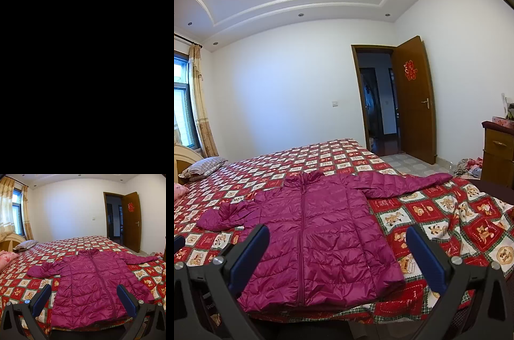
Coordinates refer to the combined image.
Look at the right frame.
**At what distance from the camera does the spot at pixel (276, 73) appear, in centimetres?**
Estimated at 210.7 centimetres.

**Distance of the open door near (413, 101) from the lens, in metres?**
The depth is 2.361 metres.

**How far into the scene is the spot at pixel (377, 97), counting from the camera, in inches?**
Somewhere near 162.7 inches.

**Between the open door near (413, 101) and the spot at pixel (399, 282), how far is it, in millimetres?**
Just about 2731 millimetres.

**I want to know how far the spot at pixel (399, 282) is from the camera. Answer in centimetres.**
Its depth is about 23.1 centimetres.

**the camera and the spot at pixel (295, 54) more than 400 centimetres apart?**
no

